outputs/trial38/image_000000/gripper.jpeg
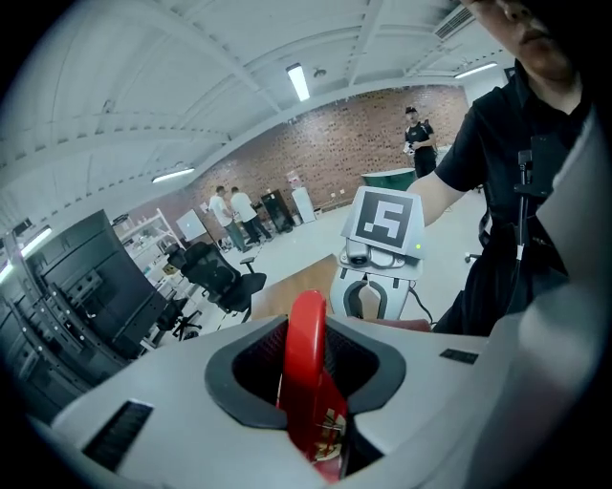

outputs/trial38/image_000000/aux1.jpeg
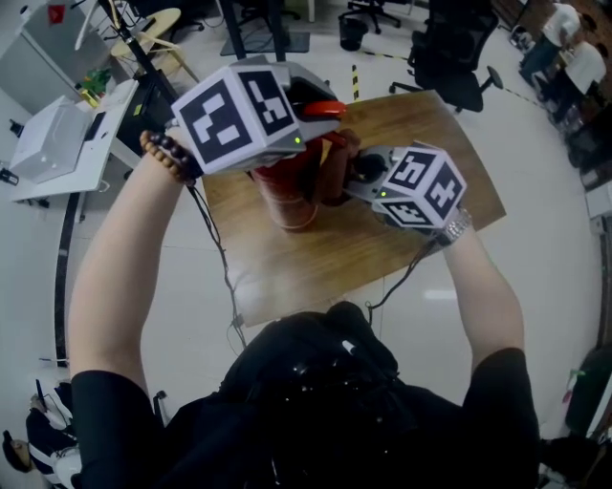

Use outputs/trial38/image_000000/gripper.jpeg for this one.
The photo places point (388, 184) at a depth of 273 centimetres.
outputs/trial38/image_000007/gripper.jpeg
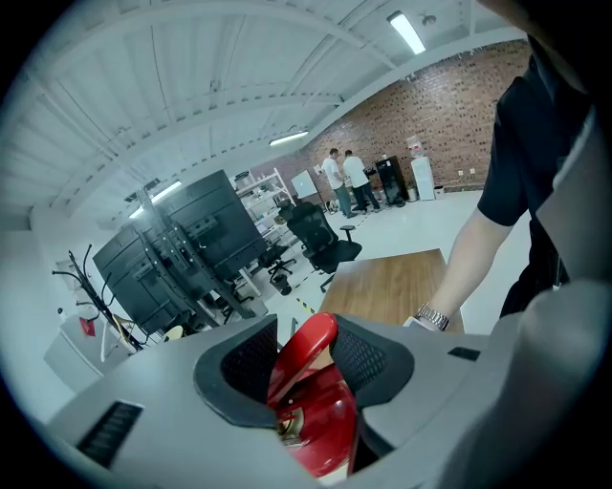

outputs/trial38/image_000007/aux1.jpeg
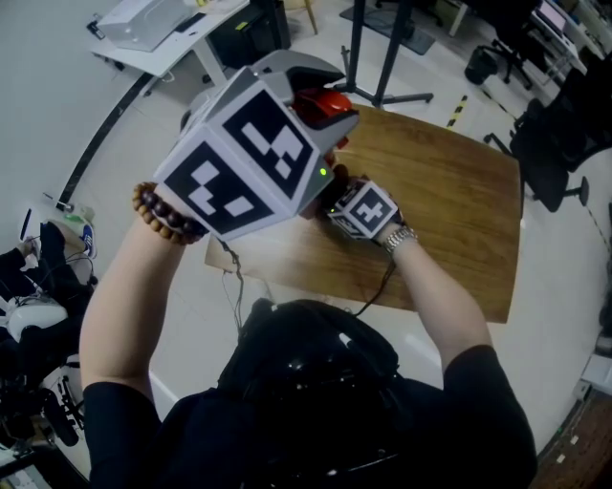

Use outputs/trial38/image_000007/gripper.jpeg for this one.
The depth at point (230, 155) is 317 centimetres.
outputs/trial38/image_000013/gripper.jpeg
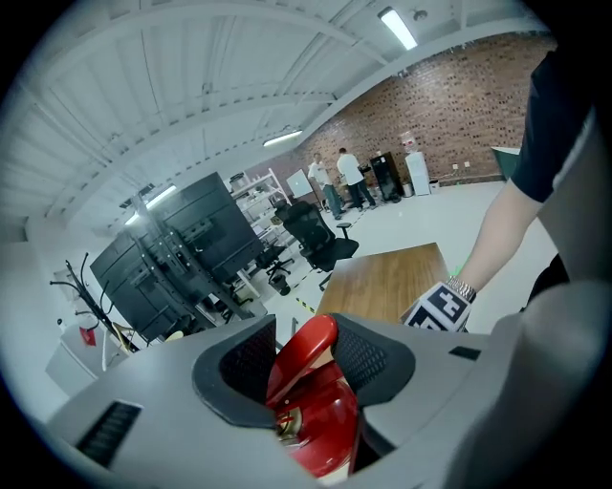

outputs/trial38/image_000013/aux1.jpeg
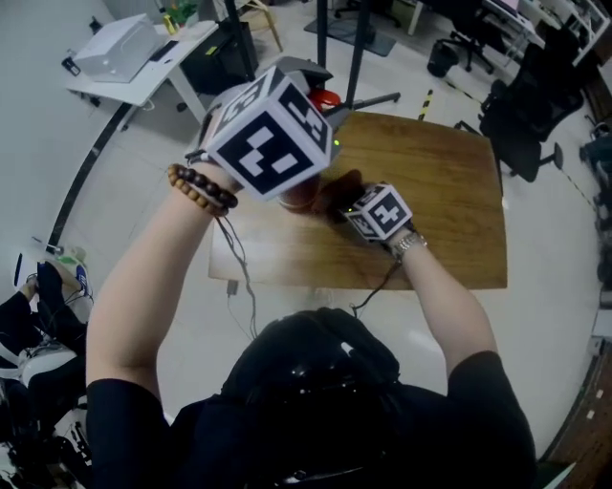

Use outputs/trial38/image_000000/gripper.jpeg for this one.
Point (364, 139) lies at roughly 278 centimetres from the camera.
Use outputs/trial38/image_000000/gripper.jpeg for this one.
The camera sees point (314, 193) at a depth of 359 centimetres.
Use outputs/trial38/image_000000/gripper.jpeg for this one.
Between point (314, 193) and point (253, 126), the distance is 229 centimetres.
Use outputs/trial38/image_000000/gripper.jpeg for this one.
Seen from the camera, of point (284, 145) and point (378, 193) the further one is point (284, 145).
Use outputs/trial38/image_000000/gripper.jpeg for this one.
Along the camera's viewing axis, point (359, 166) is 311 centimetres out.
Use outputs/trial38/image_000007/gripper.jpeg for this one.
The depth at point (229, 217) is 96 centimetres.
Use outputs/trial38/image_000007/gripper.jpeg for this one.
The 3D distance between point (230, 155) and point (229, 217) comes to 325 centimetres.
